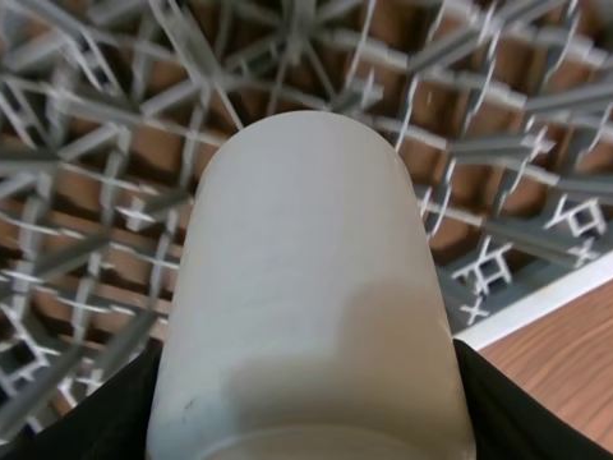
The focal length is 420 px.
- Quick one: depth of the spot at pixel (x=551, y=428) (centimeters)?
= 6.6
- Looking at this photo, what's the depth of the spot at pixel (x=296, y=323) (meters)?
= 0.069
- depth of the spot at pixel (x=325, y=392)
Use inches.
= 2.5
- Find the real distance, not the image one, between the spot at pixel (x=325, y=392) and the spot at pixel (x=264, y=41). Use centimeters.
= 22.1
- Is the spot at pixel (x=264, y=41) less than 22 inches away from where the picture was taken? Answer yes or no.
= Yes
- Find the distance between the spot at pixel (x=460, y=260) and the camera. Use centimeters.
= 27.5
